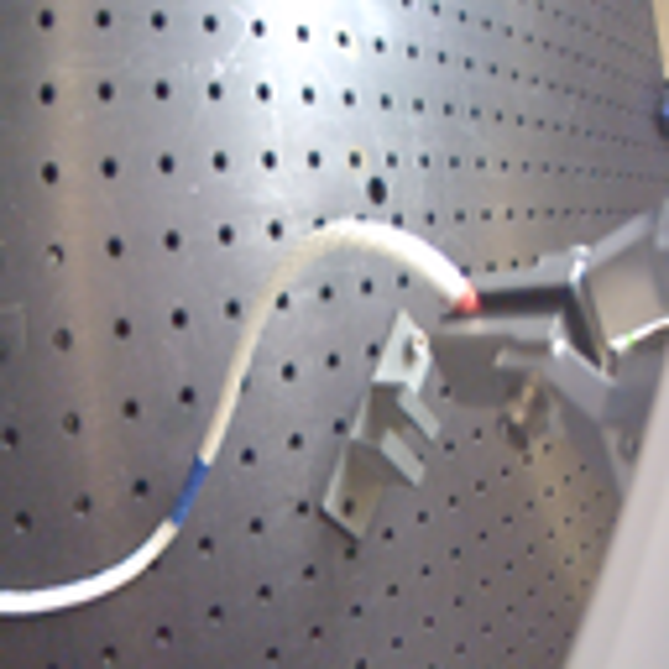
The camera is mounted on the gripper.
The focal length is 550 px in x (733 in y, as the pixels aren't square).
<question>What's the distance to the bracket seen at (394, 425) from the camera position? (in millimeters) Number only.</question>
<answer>258</answer>
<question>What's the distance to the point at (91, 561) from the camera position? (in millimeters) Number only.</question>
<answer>192</answer>
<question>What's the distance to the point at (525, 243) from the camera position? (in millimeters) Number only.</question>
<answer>342</answer>
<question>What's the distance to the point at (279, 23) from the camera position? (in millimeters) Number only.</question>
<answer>240</answer>
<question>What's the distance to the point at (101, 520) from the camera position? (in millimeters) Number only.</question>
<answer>195</answer>
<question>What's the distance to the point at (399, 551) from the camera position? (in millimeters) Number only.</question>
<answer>280</answer>
